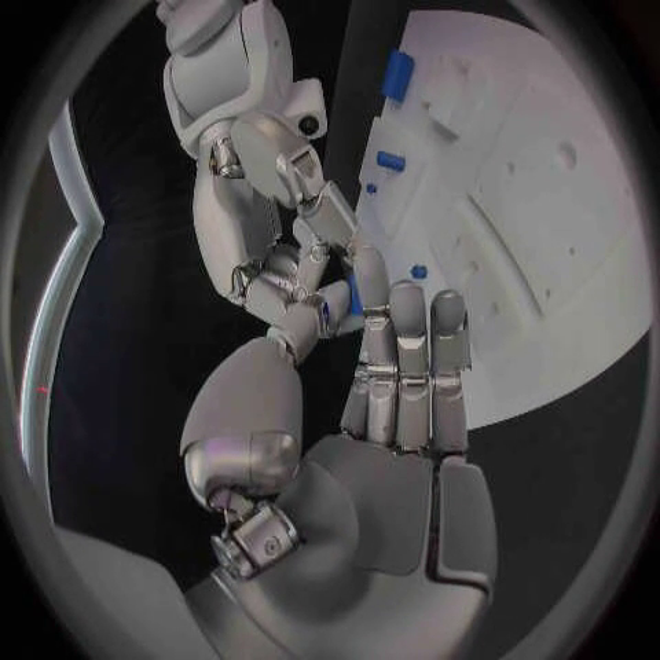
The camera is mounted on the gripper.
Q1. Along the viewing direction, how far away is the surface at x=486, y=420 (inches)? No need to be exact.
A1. 6

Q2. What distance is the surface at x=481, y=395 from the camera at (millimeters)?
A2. 149

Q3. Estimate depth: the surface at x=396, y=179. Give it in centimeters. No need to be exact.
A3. 22

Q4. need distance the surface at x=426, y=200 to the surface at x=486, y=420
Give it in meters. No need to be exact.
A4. 0.20

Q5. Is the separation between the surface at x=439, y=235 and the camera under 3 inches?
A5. No

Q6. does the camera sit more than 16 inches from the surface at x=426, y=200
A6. No

